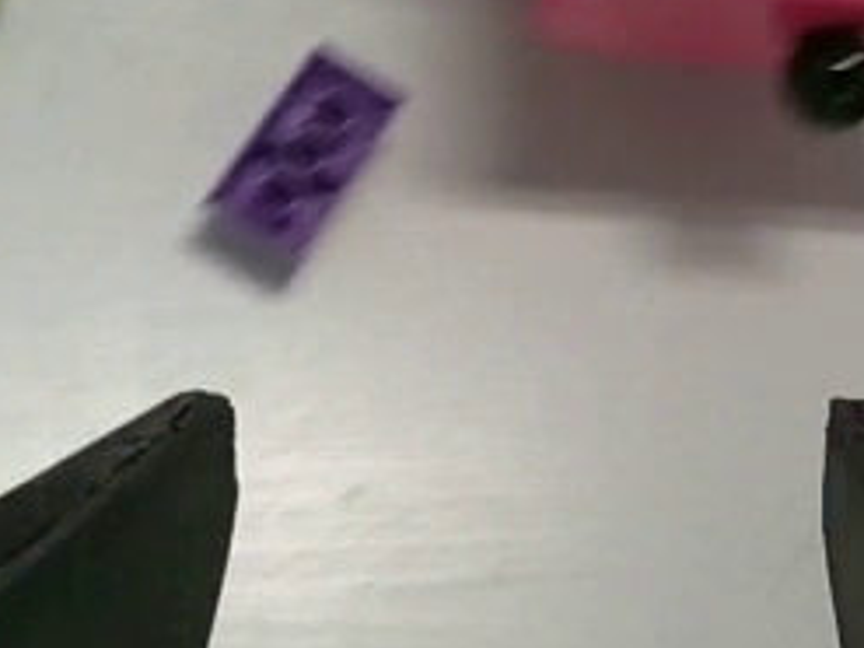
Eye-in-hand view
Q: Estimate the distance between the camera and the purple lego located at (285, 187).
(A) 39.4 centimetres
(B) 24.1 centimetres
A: (A) 39.4 centimetres
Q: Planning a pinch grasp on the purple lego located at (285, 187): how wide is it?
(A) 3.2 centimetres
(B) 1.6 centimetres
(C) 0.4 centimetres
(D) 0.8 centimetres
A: (A) 3.2 centimetres
